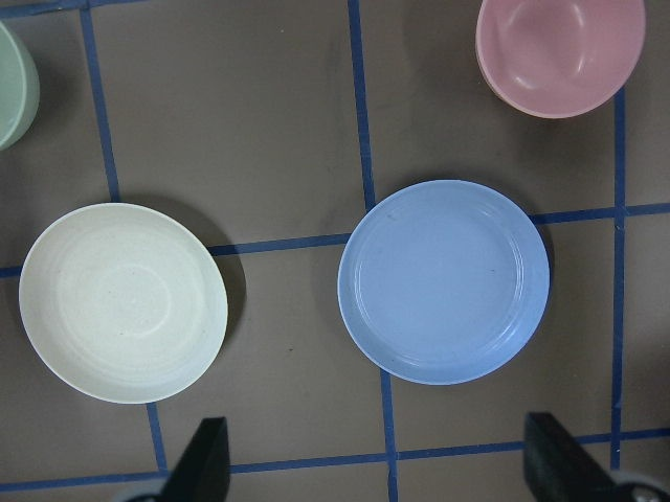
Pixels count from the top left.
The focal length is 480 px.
Is the spot at (121, 103) less than 0.2 m from the camera?
1: Yes 2: No
2: No
What distance is the spot at (151, 71) from the camera at?
1: 0.451 m 2: 0.211 m 3: 0.964 m
1: 0.451 m
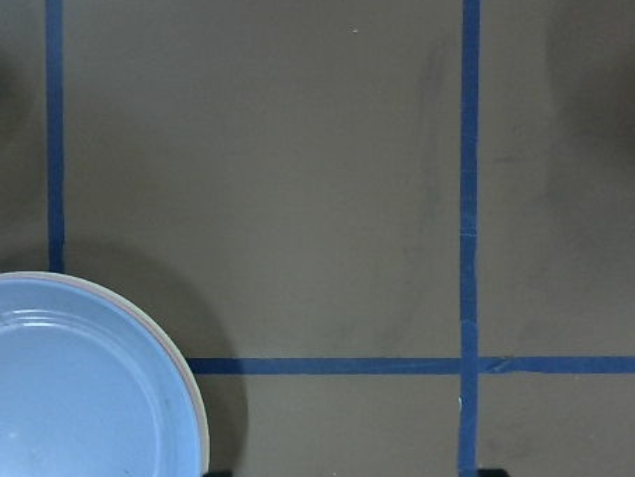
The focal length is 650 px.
Is the spot at (628, 227) less than 0.2 m from the camera?
1: Yes 2: No
2: No
What distance is the spot at (536, 367) from the camera at?
1: 0.377 m 2: 0.183 m 3: 0.263 m
1: 0.377 m
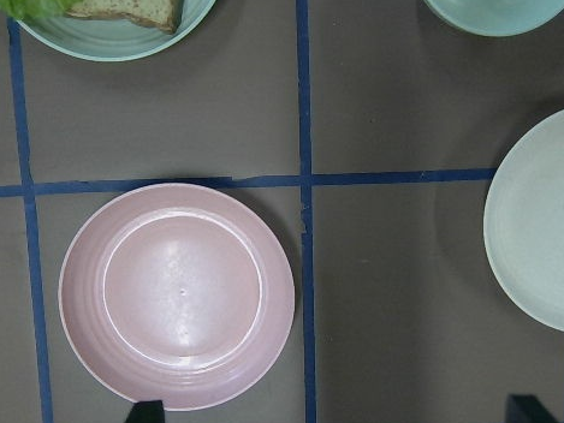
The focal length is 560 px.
Is the spot at (78, 343) less than 0.7 m from the camera?
1: No 2: Yes
2: Yes
What distance is the spot at (262, 143) from the camera at?
1: 4.166 m 2: 0.483 m 3: 2.032 m 4: 0.991 m
2: 0.483 m
